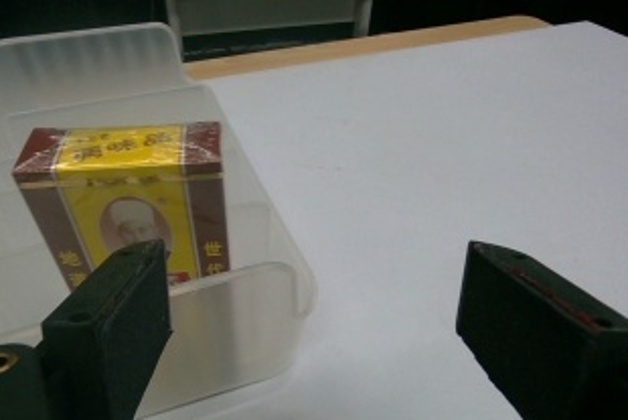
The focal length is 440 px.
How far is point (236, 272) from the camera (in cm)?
14.2
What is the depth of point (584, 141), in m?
0.367
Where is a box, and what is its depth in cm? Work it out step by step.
Pixel: (120, 185)
Edges: (30, 208), (223, 201)
Apparent span = √((223 - 30)² + (208 - 201)²) = 193 px
True span ≈ 5.8 cm
Distance from the camera = focal length · true span / apparent span = 440 · 5.8 / 193 = 13.2 cm
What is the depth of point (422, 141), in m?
0.363
